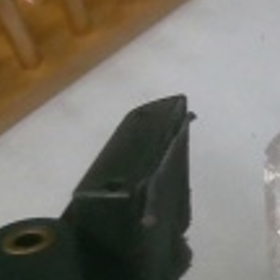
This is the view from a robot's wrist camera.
closer one? the surface at (244,234) / the surface at (1,146) Answer: The surface at (244,234).
Of the surface at (213,29) and the surface at (138,136), which has the smaller depth? Answer: The surface at (138,136).
Distance of the surface at (146,35) from the lens? Answer: About 29.9 cm.
Guess how far the surface at (234,24) is from the lens. Answer: About 29.2 cm.
What depth would a depth sensor at the camera report for the surface at (22,200)? Answer: About 24.9 cm.
